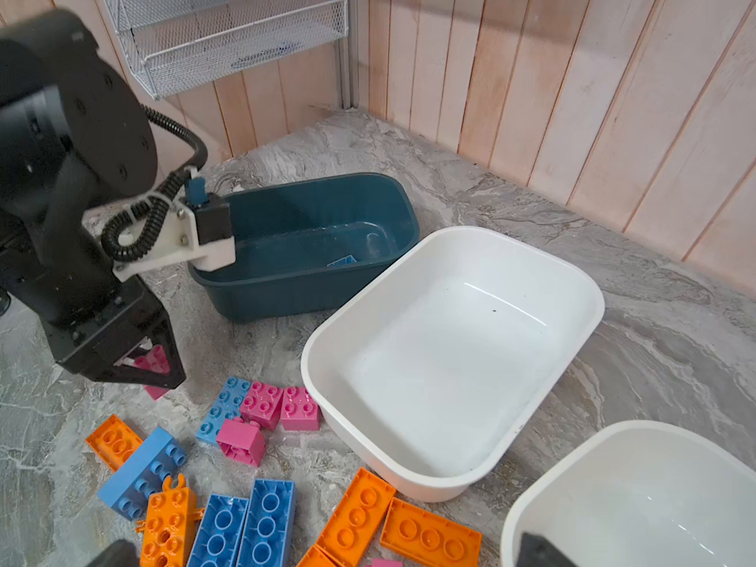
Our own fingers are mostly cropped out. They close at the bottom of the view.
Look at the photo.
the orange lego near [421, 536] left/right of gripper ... right
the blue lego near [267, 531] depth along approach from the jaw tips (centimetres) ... 13
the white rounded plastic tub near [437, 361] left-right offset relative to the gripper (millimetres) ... right by 112
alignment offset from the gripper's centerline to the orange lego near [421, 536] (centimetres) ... right by 7, then down by 15
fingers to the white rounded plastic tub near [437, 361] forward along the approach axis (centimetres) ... 26
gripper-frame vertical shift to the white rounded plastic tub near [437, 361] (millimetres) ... down by 98
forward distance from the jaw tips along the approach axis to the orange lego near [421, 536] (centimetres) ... 12
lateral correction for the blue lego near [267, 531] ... left
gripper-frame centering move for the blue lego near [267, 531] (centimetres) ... left by 4, then down by 16
